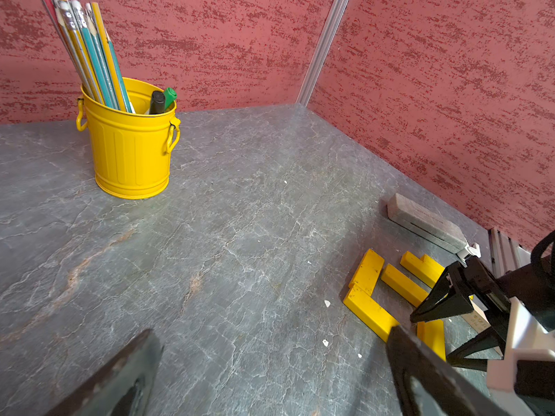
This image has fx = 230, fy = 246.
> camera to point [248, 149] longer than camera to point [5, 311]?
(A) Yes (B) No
(A) Yes
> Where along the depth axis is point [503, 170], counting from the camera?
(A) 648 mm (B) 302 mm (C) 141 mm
(A) 648 mm
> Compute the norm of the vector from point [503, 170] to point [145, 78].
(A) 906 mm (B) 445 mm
(A) 906 mm
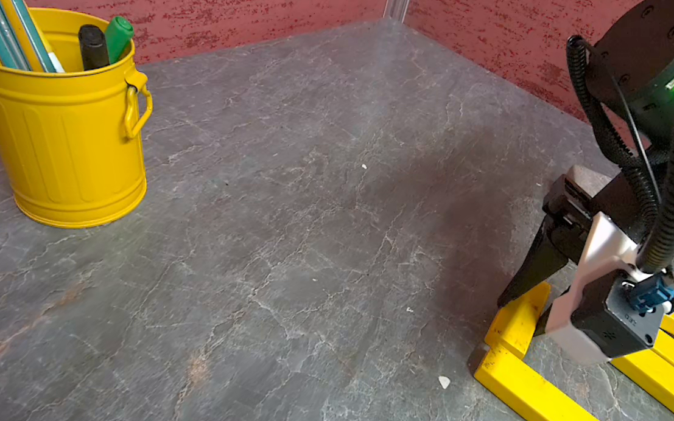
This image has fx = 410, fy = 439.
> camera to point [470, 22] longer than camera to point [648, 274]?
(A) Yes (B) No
(A) Yes
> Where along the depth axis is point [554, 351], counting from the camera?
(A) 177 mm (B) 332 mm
(B) 332 mm
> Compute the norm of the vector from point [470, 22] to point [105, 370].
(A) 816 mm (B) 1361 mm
(A) 816 mm
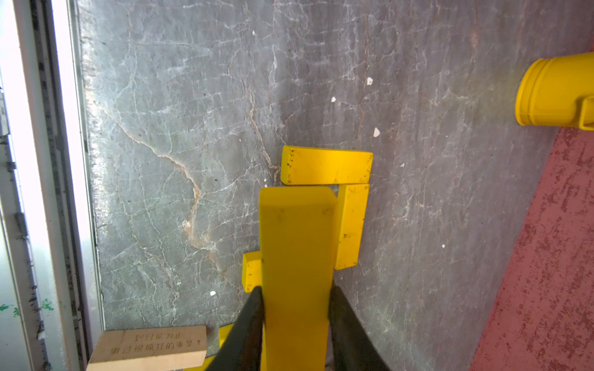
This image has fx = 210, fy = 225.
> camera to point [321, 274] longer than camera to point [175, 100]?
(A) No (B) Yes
(A) No
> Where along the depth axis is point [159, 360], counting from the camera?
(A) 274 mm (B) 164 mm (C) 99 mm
(B) 164 mm
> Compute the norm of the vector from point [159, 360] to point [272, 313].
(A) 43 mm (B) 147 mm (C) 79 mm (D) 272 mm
(B) 147 mm
